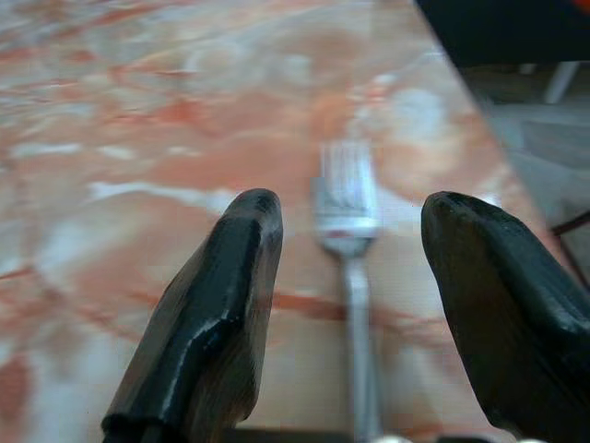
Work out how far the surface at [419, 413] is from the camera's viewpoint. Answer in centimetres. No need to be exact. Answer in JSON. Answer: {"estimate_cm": 8}
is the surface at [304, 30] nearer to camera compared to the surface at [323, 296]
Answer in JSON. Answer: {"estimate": false}
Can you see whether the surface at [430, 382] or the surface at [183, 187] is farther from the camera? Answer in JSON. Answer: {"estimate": "surface at [183, 187]"}
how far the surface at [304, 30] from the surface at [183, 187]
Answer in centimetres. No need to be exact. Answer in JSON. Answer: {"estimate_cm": 19}
